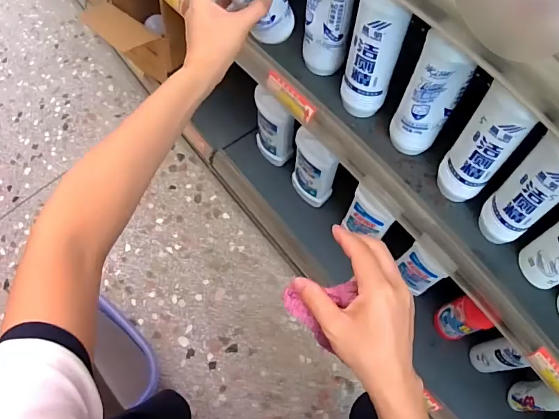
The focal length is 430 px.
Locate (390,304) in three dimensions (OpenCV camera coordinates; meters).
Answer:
(0.086, 0.074, 0.317)

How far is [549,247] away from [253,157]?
0.638 meters

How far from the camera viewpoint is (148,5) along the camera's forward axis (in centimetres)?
86.4

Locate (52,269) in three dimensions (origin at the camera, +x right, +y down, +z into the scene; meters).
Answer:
(-0.170, 0.046, 0.287)

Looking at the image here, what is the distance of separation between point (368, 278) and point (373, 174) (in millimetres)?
234

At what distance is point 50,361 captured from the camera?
0.207 m

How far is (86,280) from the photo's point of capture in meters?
0.305

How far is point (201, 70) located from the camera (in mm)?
408

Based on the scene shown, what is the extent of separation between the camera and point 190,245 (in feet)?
3.139

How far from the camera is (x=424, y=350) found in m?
0.745

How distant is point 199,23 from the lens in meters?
0.410

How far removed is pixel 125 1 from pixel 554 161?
2.994ft

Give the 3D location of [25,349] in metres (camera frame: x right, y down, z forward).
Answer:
(-0.146, 0.082, 0.205)

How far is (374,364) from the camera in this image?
0.312 meters

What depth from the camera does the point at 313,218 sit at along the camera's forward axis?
878 millimetres
